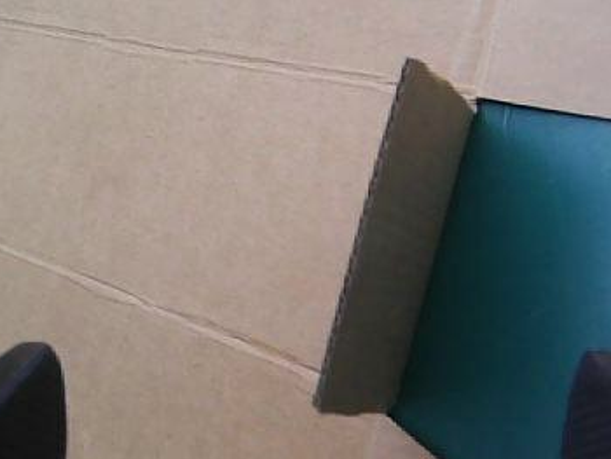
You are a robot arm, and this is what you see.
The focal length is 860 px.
[request] Depth to pixel (531, 405), please. Answer in metres. Reply in plain English.
[reply] The depth is 0.241 m.
[request] In this picture, how far from the camera is pixel (597, 18) in metres? Reply in plain English.
[reply] Depth: 0.246 m.
[request] Camera distance of pixel (187, 445) in metres? Reply in plain English.
[reply] I'd estimate 0.306 m.
